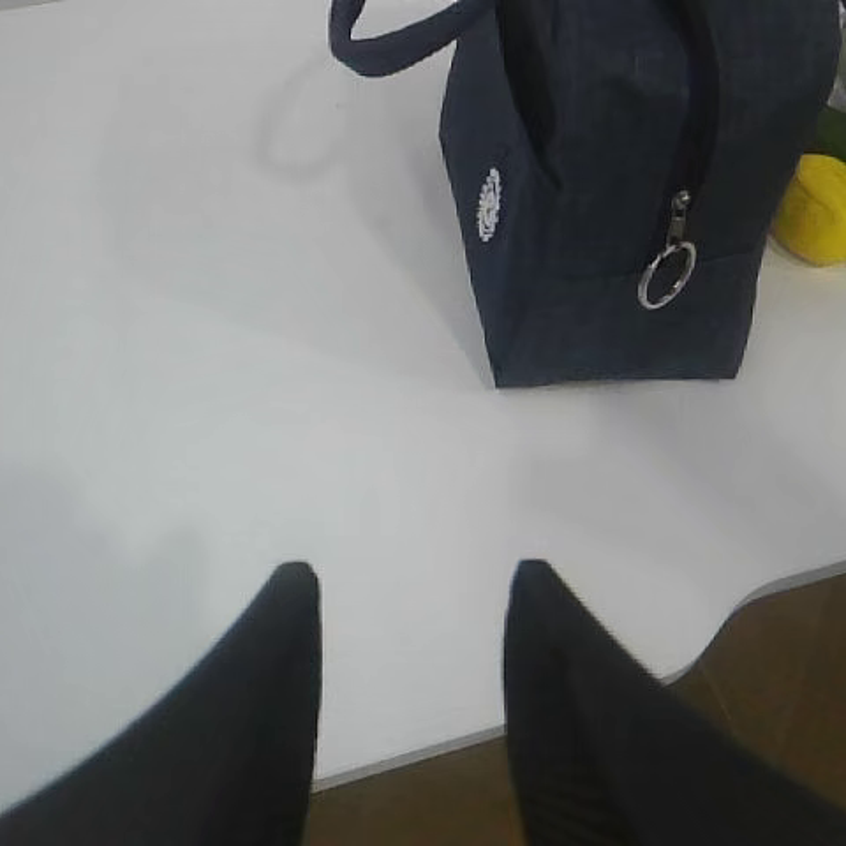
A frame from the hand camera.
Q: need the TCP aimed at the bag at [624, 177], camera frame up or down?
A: Go up.
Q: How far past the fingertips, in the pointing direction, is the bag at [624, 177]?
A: Close to 9.0 in.
